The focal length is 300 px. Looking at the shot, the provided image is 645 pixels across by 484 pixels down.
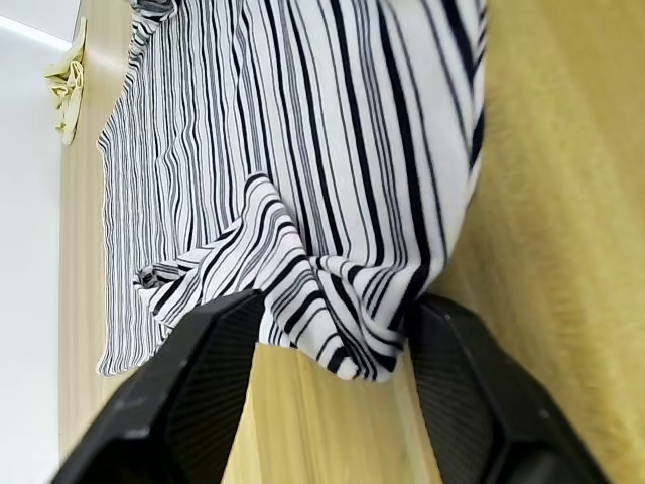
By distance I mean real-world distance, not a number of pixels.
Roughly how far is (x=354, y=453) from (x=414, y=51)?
14.9cm

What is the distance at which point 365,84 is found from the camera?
11.2 cm

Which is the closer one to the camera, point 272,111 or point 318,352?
point 318,352

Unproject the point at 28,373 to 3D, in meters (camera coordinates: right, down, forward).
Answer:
(-0.550, 0.208, 0.554)

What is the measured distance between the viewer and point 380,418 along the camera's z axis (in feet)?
0.374

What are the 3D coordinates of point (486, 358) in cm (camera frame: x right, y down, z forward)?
(3.1, 1.9, 6.0)

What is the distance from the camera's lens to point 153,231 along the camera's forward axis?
10.26 inches

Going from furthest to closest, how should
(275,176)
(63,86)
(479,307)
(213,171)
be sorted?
(63,86), (213,171), (275,176), (479,307)

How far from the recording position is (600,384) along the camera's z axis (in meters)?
0.077

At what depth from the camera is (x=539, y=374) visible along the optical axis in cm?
8.4

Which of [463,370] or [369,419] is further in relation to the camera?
[369,419]

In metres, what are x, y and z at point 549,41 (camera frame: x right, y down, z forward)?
(0.063, -0.062, 0.085)

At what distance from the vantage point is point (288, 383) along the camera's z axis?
15.2cm

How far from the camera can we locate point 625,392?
0.240 feet

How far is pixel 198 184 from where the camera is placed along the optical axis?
0.202 meters

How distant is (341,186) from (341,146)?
16 mm

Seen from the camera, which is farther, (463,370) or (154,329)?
(154,329)

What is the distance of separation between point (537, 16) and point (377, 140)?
5.6 cm

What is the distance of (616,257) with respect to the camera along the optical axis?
75mm

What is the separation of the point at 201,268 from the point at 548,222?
167mm

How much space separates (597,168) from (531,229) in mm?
21

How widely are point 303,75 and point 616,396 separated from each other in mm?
155

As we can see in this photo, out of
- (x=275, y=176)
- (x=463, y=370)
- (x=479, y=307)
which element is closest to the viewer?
(x=463, y=370)
